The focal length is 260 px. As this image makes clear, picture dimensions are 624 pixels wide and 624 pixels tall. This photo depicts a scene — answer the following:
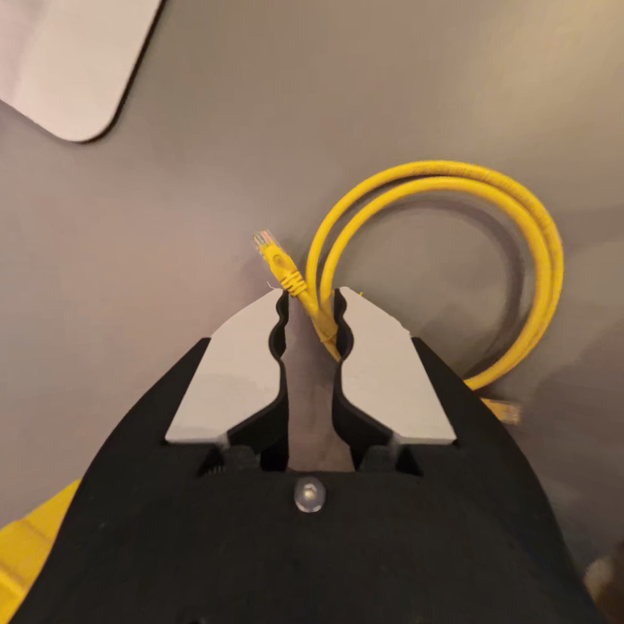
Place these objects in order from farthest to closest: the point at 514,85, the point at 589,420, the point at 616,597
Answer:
1. the point at 616,597
2. the point at 589,420
3. the point at 514,85

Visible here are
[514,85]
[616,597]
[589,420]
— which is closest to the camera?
[514,85]

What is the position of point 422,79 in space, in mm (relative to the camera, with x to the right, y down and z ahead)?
(57, -121, 136)

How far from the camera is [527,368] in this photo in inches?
6.10

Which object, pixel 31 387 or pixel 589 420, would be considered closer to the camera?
pixel 589 420

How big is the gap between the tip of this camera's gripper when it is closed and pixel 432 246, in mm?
74

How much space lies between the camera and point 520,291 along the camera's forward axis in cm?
14.8

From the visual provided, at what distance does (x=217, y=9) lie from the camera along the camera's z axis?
0.463 ft

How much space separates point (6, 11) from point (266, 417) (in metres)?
0.268

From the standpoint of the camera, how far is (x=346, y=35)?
0.137m

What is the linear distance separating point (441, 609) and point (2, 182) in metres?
0.286

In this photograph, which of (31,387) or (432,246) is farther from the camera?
(31,387)

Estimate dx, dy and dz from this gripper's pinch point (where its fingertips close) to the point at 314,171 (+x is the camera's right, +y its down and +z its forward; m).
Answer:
(0.001, -0.070, 0.007)

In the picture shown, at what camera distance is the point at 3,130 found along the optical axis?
164mm

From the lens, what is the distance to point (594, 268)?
0.467 ft

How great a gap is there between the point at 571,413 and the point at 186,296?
0.811 ft

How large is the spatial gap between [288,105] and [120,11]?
0.104m

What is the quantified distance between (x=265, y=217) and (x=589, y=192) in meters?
0.174

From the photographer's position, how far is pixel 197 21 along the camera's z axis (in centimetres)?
14.3

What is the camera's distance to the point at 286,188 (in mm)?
153

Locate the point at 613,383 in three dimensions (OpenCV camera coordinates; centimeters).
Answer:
(17.4, 4.1, 15.1)

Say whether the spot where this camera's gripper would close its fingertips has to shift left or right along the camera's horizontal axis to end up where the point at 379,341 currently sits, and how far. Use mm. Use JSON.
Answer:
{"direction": "right", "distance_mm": 23}

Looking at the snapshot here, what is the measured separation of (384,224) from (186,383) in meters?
0.129

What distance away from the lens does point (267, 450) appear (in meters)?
0.178

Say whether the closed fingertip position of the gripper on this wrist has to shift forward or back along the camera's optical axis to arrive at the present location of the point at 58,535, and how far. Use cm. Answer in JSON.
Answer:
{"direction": "back", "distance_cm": 9.6}

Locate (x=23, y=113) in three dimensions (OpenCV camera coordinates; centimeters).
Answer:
(-17.8, -12.2, 16.1)

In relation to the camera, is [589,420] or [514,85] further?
[589,420]
